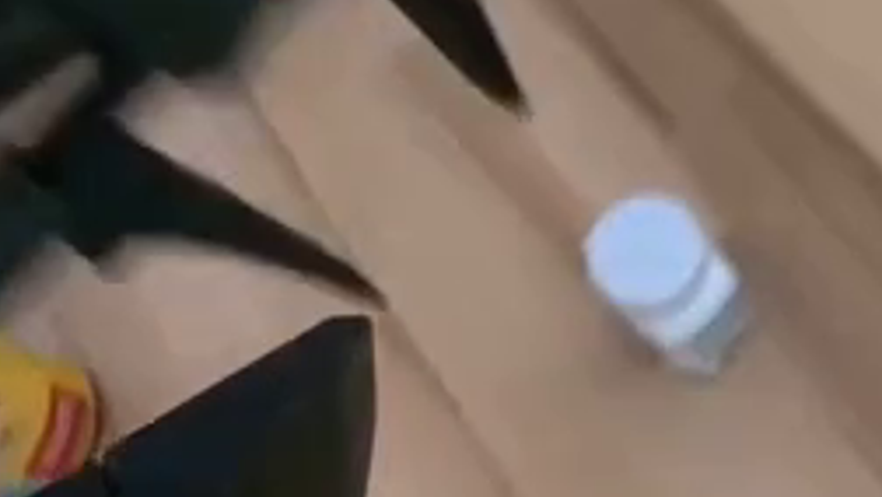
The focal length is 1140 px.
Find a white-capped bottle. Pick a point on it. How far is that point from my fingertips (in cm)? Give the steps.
Where the fingertips would meet: at (673, 359), depth ≈ 10.9 cm
White-capped bottle: at (663, 274), depth ≈ 36.9 cm
Ahead = object depth - fingertip depth = 36.9 - 10.9 = 26.0 cm
Right of the fingertips ≈ 2.2 cm
Down from the fingertips ≈ 1.7 cm
Distance = √(ahead² + right² + down²) = √(26.0² + 2.2² + 1.7²) = 26.1 cm
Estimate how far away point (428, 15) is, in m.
0.305
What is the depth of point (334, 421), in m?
0.091
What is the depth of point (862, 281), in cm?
44.4
